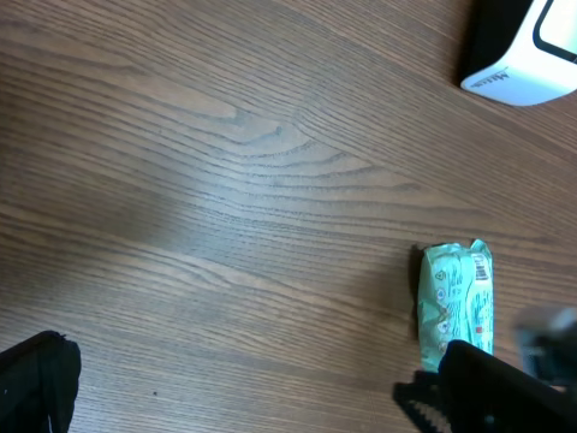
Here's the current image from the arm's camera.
In terms of distance from the camera, by what margin does the point at (503, 334) exceed the point at (243, 403) in mm? -> 100 millimetres
How far does the point at (391, 386) lie from the point of view of this shot in mm? -> 392 millimetres
How far into the scene is the point at (535, 181), counting from the camera in mm? -> 426 millimetres
